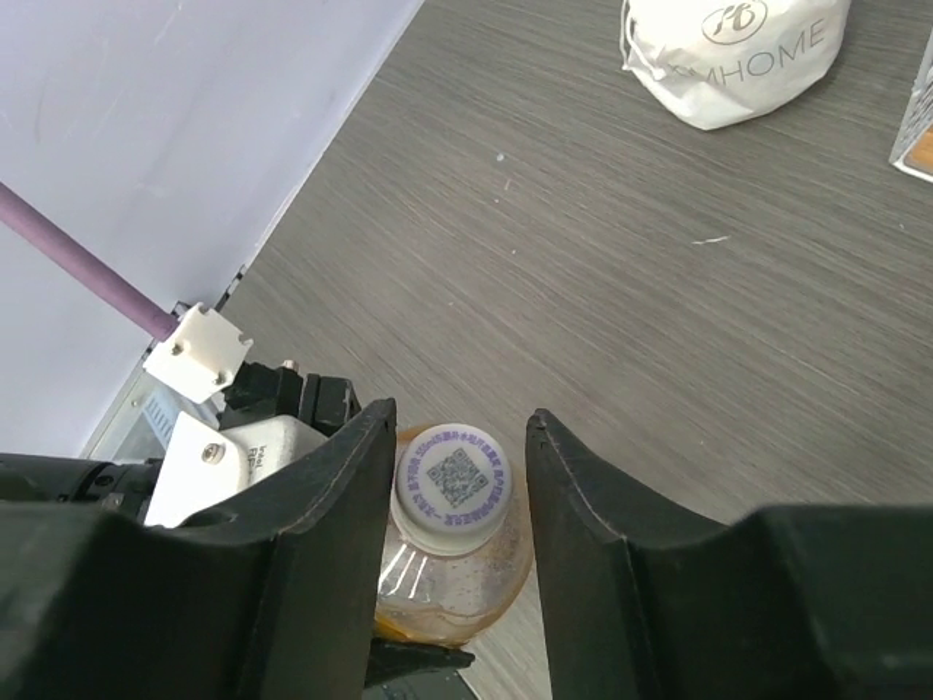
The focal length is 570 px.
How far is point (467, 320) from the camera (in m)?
0.498
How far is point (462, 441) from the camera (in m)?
0.144
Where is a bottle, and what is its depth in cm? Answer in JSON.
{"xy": [458, 553], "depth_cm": 13.8}
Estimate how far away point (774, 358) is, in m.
0.373
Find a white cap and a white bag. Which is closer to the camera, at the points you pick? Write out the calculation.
White cap: at (452, 495), depth ≈ 13.7 cm
White bag: at (720, 61), depth ≈ 35.9 cm
Comparison: 13.7 < 35.9
Closer: white cap
